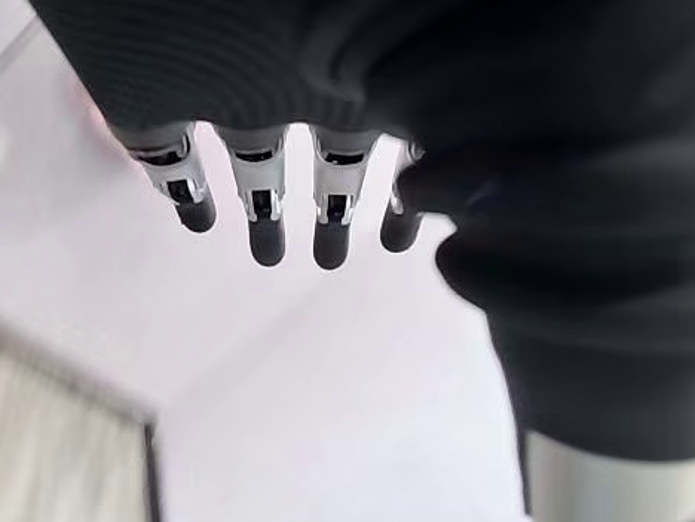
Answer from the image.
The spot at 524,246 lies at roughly 6.6 centimetres from the camera.
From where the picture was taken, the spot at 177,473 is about 97.1 centimetres away.
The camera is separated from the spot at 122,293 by 100.9 centimetres.
